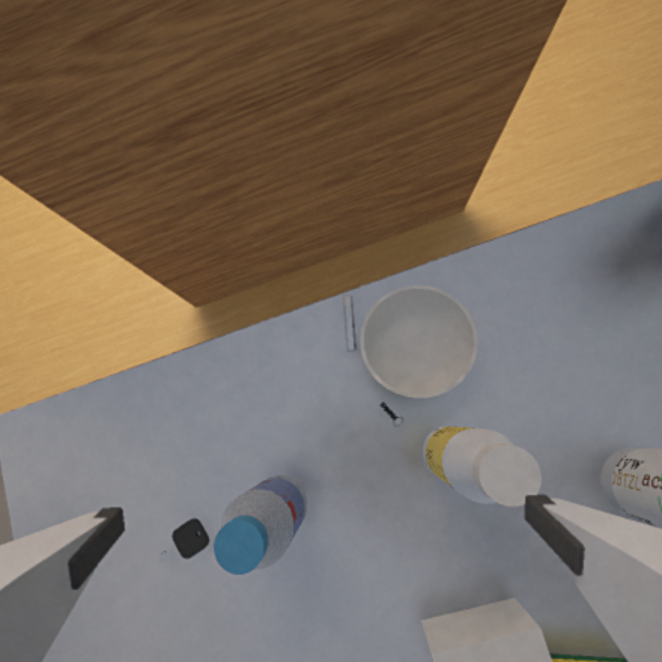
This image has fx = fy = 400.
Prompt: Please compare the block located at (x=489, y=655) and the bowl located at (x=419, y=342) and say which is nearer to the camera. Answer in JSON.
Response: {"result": "block"}

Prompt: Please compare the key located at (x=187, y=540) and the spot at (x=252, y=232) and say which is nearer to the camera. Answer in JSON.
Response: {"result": "key located at (x=187, y=540)"}

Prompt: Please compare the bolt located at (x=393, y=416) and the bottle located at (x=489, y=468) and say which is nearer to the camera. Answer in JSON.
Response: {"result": "bottle"}

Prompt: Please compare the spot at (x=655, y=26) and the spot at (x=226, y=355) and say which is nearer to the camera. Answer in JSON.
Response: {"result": "spot at (x=226, y=355)"}

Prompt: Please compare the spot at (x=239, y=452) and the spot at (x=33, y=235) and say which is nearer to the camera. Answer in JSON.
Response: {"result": "spot at (x=239, y=452)"}

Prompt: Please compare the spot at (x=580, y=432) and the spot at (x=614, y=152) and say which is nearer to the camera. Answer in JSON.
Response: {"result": "spot at (x=580, y=432)"}

